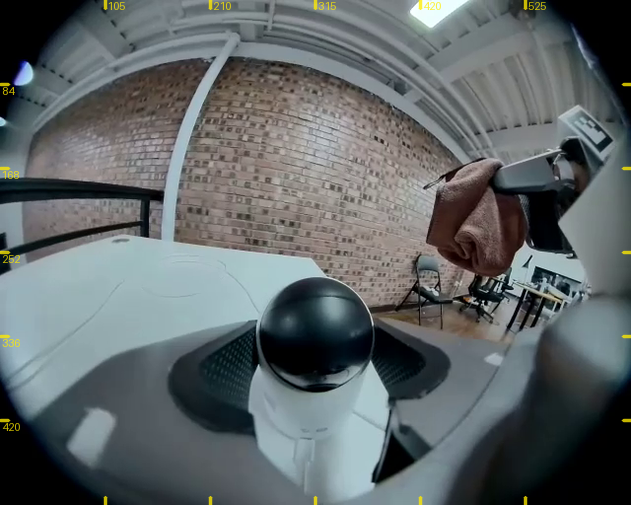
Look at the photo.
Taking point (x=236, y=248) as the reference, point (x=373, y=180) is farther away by 17.3 centimeters.
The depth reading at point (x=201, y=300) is 20.9 centimeters.
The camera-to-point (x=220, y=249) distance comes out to 46.6 centimeters.
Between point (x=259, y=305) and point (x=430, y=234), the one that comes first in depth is point (x=430, y=234).
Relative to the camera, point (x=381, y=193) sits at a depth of 131.7 centimeters.
